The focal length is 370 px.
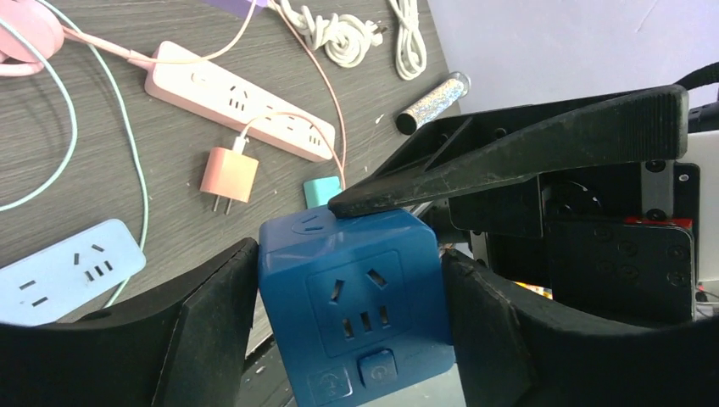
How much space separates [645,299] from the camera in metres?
0.144

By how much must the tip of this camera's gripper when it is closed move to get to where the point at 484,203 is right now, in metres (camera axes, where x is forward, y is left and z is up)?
(0.032, -0.065, 0.019)

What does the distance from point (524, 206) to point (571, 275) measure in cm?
3.7

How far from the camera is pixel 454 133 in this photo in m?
0.163

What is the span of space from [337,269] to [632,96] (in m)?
0.109

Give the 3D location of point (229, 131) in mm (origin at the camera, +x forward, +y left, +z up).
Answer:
(370, 132, 73)

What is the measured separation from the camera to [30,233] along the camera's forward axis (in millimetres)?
249

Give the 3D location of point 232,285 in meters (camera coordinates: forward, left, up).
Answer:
(0.111, 0.039, -0.025)

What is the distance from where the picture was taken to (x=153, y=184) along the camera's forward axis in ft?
1.023

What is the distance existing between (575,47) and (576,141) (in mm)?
665

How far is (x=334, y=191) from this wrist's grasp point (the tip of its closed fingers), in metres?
0.287

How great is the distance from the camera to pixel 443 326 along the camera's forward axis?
0.417 feet

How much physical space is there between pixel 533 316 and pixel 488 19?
77.4 cm

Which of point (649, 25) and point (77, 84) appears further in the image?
point (649, 25)

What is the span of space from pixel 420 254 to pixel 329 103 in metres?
0.396

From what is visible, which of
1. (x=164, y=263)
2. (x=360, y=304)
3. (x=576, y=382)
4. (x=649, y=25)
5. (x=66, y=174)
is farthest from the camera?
(x=649, y=25)

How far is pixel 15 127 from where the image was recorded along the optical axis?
0.250 meters

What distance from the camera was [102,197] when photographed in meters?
0.283

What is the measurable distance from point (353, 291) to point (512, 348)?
50mm

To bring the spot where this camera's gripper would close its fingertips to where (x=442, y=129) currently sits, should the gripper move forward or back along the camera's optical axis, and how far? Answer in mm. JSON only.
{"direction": "forward", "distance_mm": 32}

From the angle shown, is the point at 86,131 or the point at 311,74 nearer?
the point at 86,131

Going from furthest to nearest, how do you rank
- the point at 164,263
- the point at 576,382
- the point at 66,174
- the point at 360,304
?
the point at 164,263
the point at 66,174
the point at 360,304
the point at 576,382

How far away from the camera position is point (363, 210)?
0.445 ft

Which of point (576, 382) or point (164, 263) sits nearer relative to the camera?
point (576, 382)

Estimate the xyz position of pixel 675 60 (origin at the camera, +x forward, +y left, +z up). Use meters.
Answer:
(0.584, -0.509, 0.232)

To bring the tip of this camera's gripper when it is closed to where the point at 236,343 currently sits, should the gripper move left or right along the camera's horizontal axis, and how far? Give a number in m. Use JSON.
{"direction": "left", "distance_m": 0.036}

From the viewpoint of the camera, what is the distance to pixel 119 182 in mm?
292
